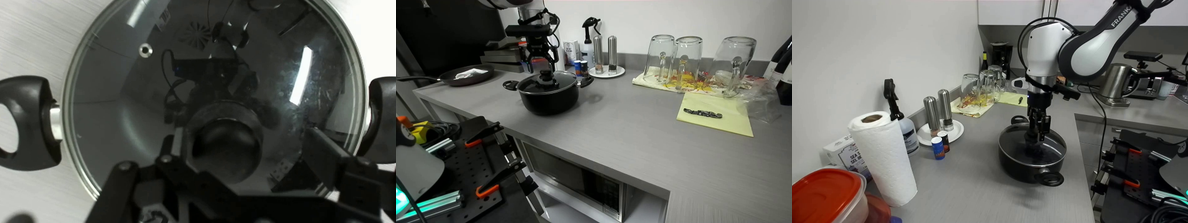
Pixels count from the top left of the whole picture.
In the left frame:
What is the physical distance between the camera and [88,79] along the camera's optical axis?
7.23 inches

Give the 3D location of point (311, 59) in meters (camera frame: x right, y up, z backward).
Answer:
(0.085, 0.038, -0.177)

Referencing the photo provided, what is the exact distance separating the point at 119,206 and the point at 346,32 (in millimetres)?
185

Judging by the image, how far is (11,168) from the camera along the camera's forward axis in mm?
198

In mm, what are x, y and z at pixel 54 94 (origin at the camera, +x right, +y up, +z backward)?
(-185, 22, -309)

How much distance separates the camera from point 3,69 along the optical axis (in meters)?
0.301

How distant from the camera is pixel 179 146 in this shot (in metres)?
0.131

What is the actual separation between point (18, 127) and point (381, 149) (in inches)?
11.86

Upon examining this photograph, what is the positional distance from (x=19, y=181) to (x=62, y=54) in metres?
0.198

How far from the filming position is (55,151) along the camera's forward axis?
8.14 inches

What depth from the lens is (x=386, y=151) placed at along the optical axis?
208 mm

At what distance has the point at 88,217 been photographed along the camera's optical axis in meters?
0.083

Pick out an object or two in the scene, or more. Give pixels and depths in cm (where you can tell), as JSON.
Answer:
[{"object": "glass lid", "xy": [205, 87]}, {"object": "small metal vent", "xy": [145, 51]}, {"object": "black knob", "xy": [225, 149], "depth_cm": 14.6}]

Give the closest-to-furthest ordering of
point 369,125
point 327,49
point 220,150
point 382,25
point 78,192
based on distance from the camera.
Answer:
point 220,150
point 327,49
point 369,125
point 382,25
point 78,192

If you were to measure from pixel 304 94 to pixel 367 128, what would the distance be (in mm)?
77

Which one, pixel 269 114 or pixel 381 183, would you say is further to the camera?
pixel 269 114

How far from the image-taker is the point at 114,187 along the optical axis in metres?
0.097

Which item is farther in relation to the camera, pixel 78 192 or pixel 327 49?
pixel 78 192
